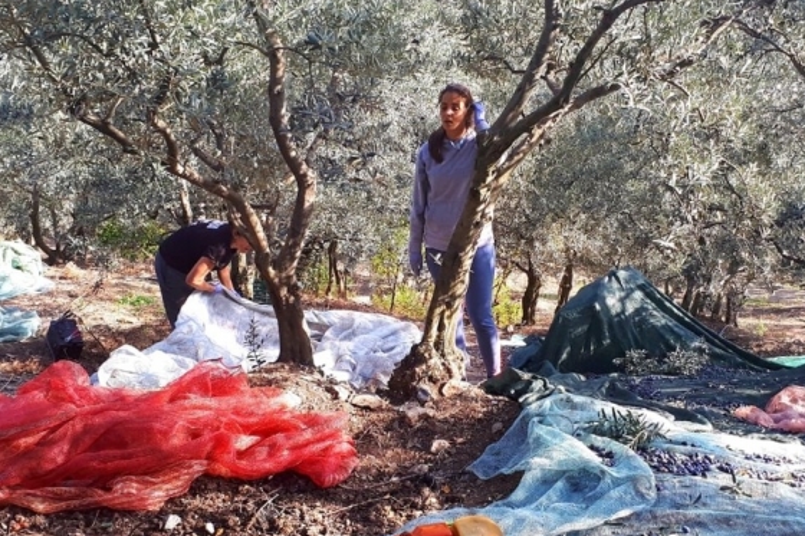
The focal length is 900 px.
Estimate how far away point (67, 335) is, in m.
7.16
